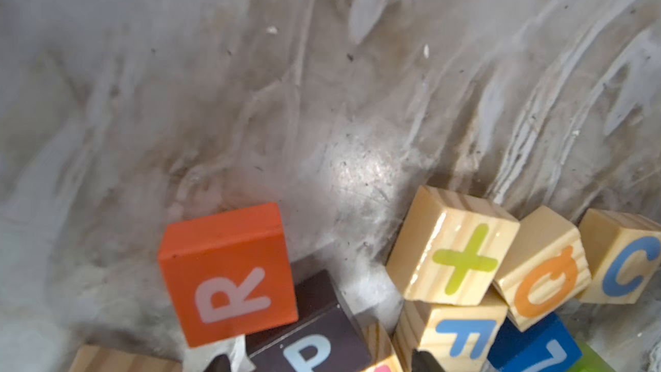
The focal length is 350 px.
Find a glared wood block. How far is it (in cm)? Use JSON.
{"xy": [456, 236], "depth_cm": 9.8}
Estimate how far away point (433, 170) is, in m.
0.11
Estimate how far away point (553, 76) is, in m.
0.10
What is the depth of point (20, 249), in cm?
8.6
